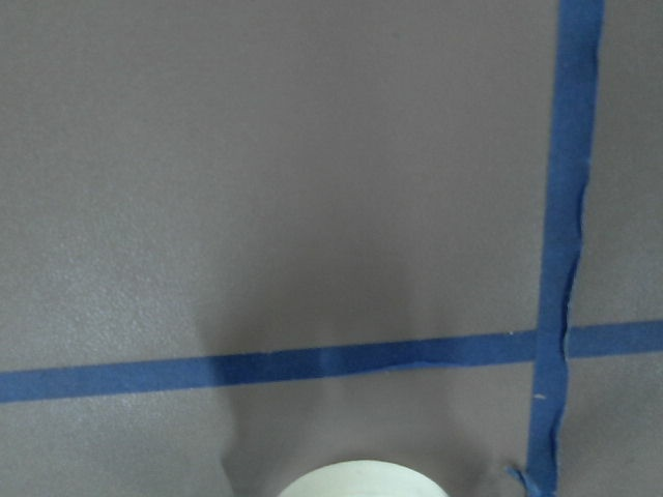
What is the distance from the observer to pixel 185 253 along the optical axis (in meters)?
0.140

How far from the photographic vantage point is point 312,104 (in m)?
0.126

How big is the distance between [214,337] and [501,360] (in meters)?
0.088

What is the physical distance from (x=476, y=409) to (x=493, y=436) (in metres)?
0.012

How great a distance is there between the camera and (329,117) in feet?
0.417

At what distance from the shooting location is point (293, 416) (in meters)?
0.155

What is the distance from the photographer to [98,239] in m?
0.139

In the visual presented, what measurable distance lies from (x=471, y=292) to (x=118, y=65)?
11.5cm

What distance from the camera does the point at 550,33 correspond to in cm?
12.2

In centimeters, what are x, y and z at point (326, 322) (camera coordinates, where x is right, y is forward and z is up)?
(-0.2, 14.5, -2.1)

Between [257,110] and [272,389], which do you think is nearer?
[257,110]

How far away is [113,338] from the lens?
0.147 metres

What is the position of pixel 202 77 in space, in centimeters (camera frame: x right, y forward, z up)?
(-3.3, 12.5, 4.5)

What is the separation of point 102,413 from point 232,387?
4.4 centimetres

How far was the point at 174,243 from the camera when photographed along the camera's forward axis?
140 mm

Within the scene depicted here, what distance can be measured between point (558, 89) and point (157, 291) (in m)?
0.125

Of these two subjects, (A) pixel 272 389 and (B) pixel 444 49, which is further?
(A) pixel 272 389

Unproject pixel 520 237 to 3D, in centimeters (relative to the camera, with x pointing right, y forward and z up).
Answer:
(5.5, 14.0, 0.4)

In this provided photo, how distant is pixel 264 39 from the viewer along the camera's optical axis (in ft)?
0.397

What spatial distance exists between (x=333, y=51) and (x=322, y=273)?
61 millimetres
